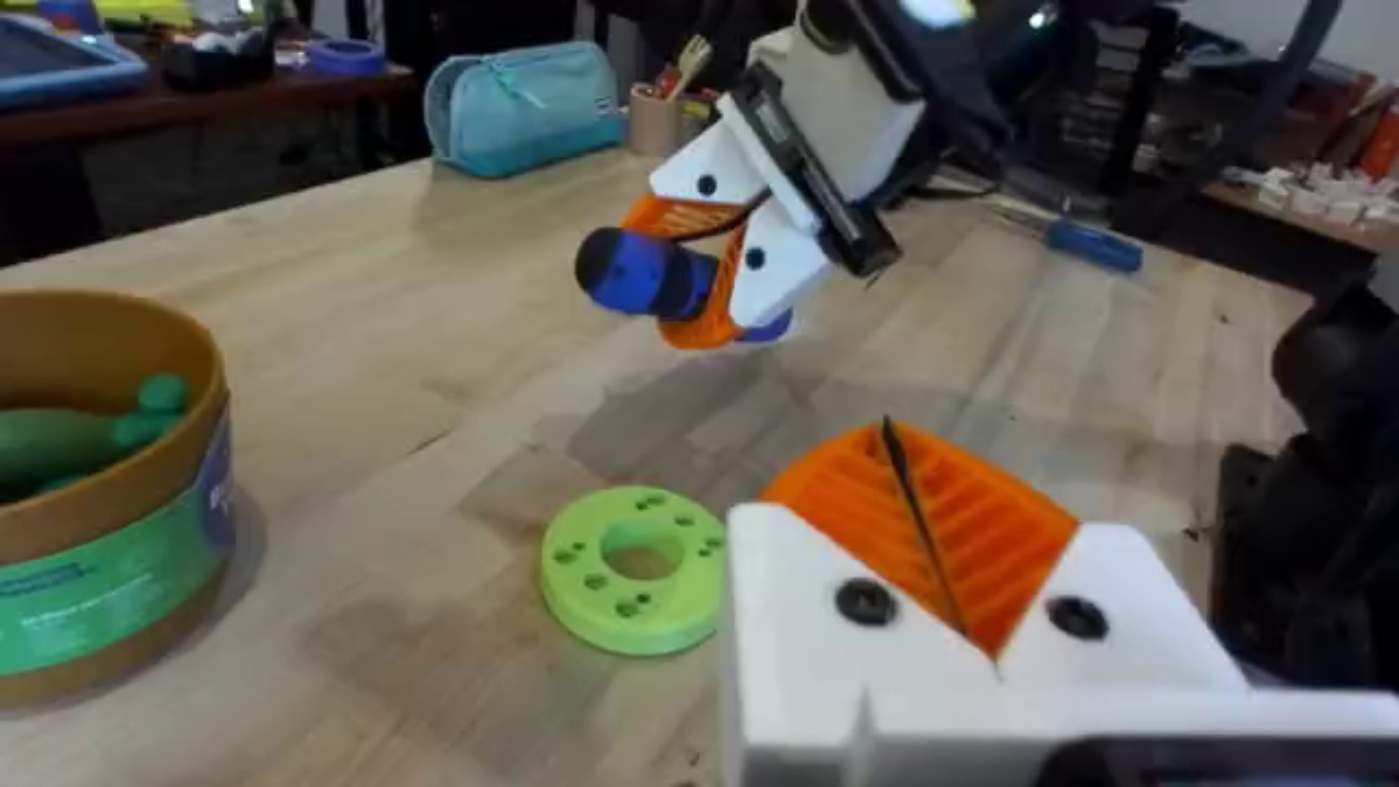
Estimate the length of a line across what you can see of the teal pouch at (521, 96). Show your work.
Real span ≈ 10.5 cm
Opposite edges: (515, 50), (531, 169)
Span in the image = √((531 − 515)² + (169 − 50)²) = 120 px
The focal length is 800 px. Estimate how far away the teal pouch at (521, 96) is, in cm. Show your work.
Distance from the camera = focal length × real span / span in the image = 800 × 10.5 / 120 = 70.0 cm
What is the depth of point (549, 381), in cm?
47.9
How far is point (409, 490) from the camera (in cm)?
38.8
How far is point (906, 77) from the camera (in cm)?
21.3
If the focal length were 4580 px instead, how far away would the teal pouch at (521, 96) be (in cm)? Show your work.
Distance from the camera = focal length × real span / span in the image = 4580 × 10.5 / 120 = 400.8 cm
